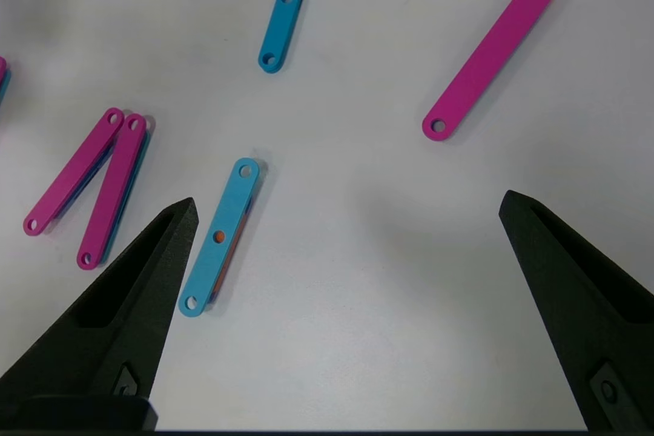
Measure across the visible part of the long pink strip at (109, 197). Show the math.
Real size ≈ 12.9 cm
Opposite edges: (86, 269), (138, 114)
Size in the image = sqrt((138 - 86)^2 + (269 - 114)^2) = 163 px
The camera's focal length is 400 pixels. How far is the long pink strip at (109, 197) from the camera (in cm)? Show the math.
Depth = focal length * real size / size in the image = 400 * 12.9 / 163 = 31.7 cm
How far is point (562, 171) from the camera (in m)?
0.24
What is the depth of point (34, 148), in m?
0.35
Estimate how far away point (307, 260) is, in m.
0.27
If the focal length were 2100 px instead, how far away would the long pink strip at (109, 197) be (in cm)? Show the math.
Depth = focal length * real size / size in the image = 2100 * 12.9 / 163 = 166.2 cm
